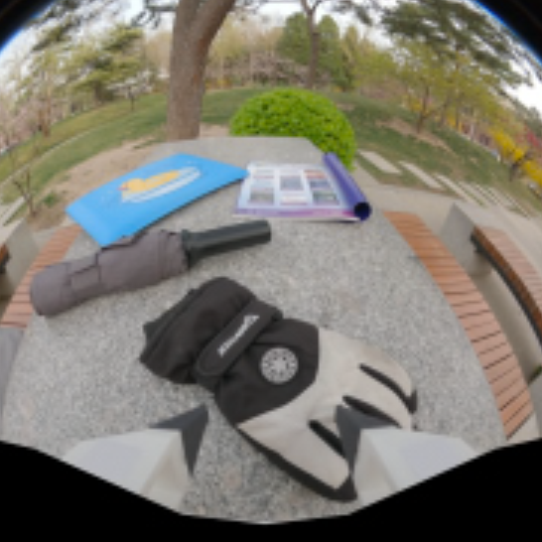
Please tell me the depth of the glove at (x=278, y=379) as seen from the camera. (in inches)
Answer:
6.9 in
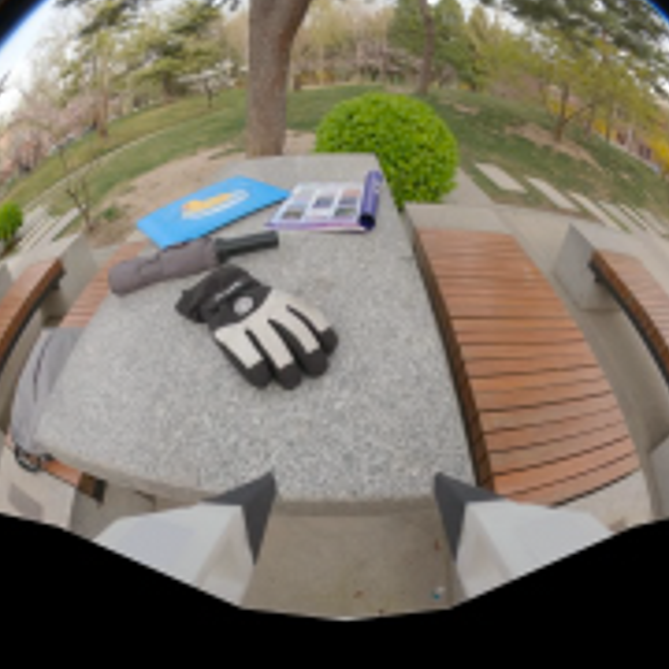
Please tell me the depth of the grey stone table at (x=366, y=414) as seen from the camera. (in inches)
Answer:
13.2 in
